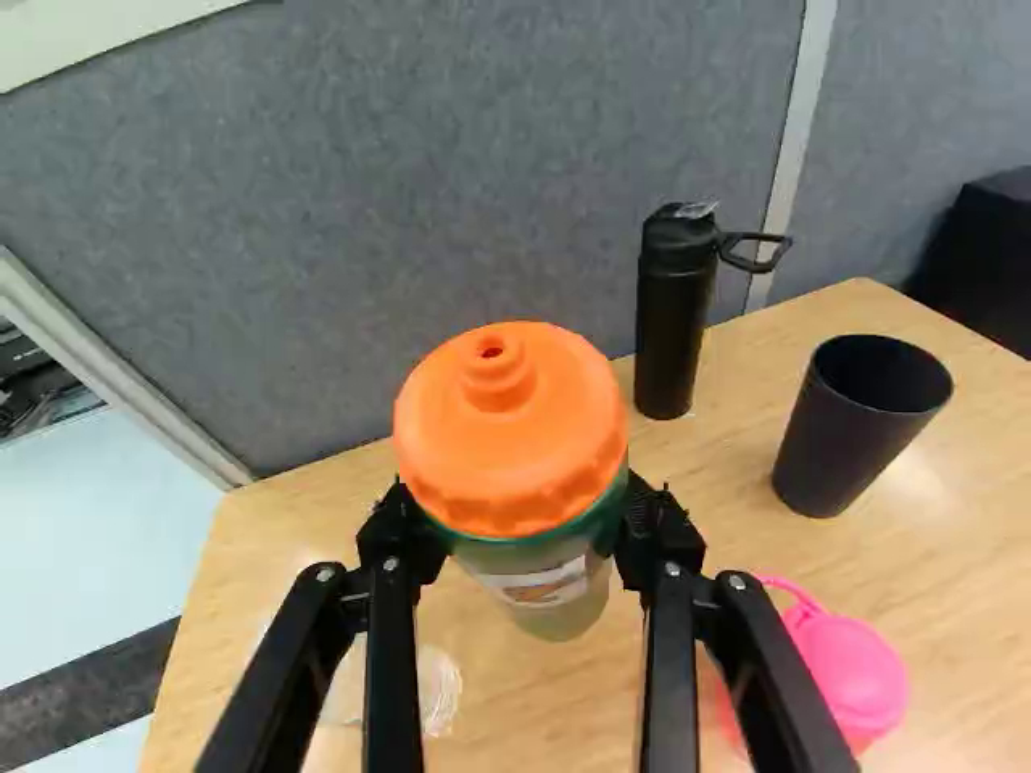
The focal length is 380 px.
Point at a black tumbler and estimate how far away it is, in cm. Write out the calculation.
Pixel: (872, 393)
Edges: (774, 487), (912, 344)
Size in the image = sqrt((912 - 774)^2 + (487 - 344)^2) = 199 px
Actual size ≈ 16.8 cm
Depth = focal length * actual size / size in the image = 380 * 16.8 / 199 = 32.1 cm
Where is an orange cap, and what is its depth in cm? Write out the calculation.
Pixel: (509, 419)
Edges: (398, 458), (623, 401)
Size in the image = sqrt((623 - 398)^2 + (458 - 401)^2) = 232 px
Actual size ≈ 6.2 cm
Depth = focal length * actual size / size in the image = 380 * 6.2 / 232 = 10.2 cm
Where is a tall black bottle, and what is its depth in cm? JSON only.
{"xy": [685, 245], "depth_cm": 33.7}
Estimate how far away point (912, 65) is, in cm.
45.0
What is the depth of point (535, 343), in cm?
11.1
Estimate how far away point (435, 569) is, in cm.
14.5
